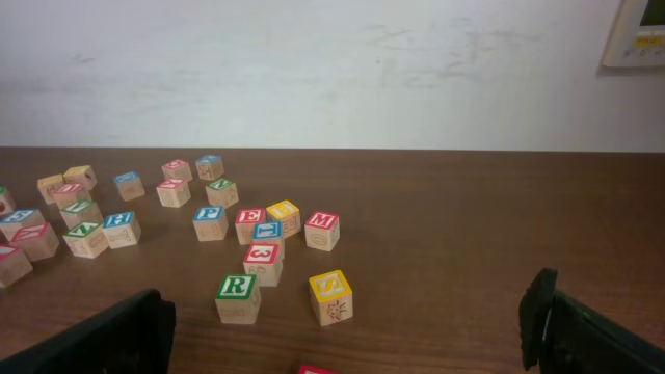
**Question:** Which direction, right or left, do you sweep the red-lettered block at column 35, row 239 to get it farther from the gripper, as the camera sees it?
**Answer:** left

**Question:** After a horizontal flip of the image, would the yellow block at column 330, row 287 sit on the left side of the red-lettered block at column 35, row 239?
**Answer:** yes

